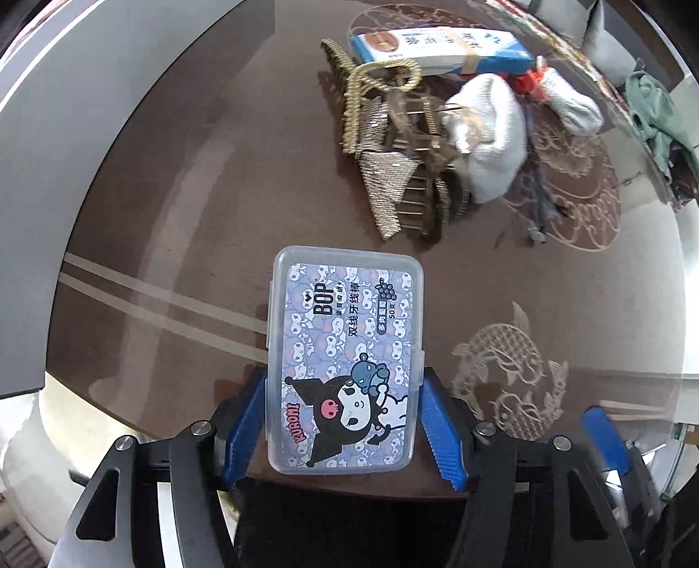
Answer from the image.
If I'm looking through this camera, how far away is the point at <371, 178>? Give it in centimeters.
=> 12.7 cm
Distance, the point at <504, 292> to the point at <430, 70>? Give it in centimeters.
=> 14.8 cm
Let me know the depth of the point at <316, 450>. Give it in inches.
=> 3.5 in
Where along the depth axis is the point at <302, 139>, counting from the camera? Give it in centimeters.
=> 14.0 cm
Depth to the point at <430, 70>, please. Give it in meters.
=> 0.138 m
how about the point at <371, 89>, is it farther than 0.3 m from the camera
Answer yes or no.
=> no
